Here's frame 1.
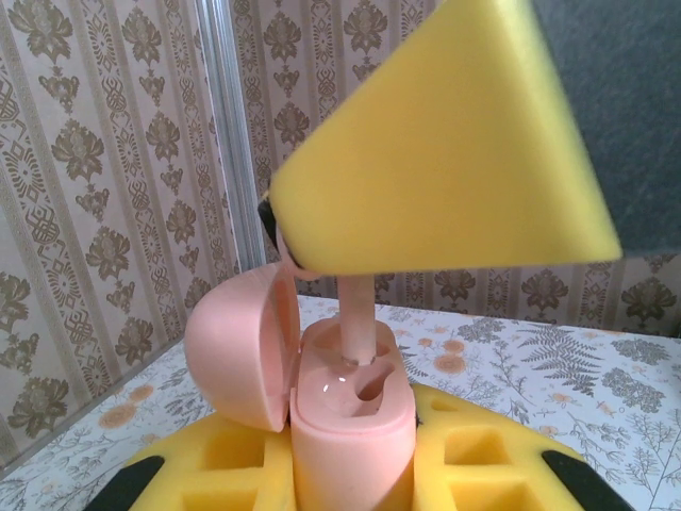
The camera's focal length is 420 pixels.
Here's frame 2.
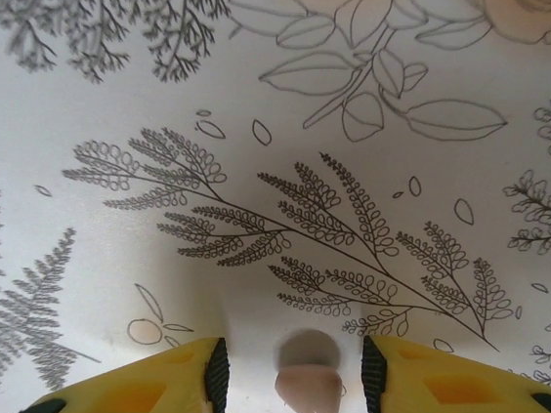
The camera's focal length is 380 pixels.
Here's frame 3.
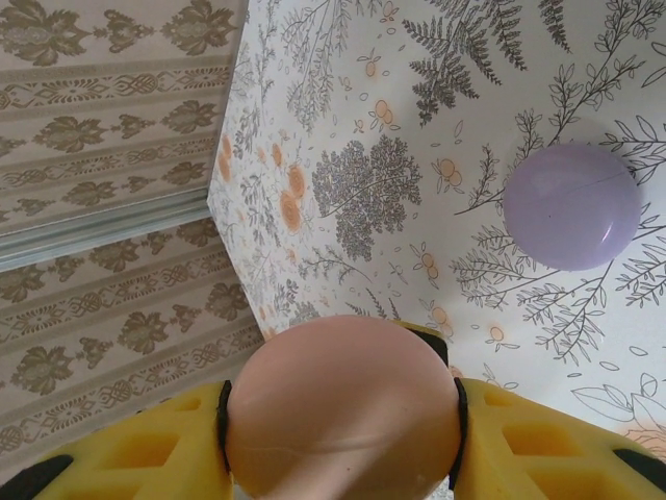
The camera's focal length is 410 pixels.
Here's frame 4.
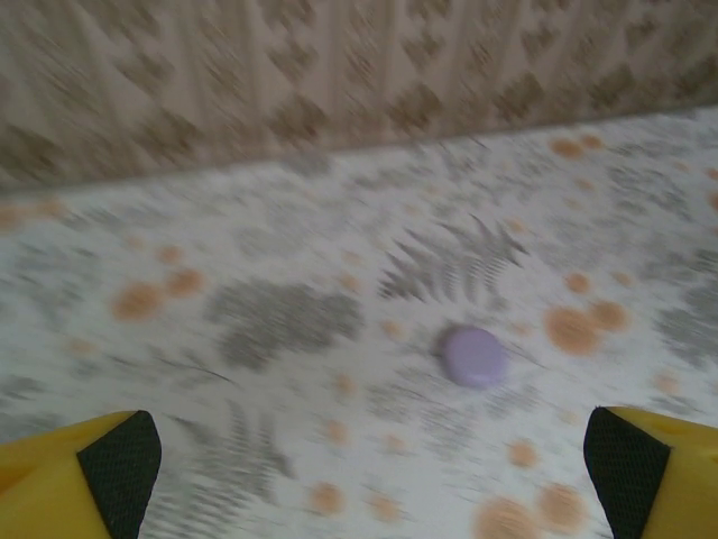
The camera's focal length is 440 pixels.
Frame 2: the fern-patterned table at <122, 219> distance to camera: 8.6 centimetres
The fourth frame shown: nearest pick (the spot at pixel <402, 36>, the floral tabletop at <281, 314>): the floral tabletop at <281, 314>
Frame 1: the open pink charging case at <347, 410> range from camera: 6.6 centimetres
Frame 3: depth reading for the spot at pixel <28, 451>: 52.9 centimetres
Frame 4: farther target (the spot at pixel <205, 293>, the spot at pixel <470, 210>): the spot at pixel <470, 210>
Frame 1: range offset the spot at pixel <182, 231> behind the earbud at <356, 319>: 60.2 centimetres
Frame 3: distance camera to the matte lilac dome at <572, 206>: 14.6 centimetres
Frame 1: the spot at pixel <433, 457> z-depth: 6.1 centimetres
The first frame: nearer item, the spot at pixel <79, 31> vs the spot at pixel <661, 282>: the spot at pixel <79, 31>
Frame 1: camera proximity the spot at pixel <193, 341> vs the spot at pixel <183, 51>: the spot at pixel <193, 341>
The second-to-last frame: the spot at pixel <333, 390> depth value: 7.6 centimetres
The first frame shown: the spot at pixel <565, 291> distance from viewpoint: 64.5 centimetres
